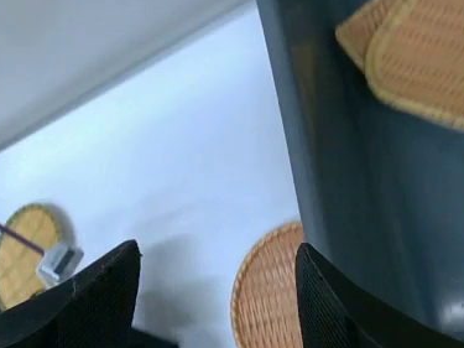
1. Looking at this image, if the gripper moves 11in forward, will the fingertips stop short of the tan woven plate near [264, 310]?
No.
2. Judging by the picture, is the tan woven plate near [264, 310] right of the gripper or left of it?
Right.
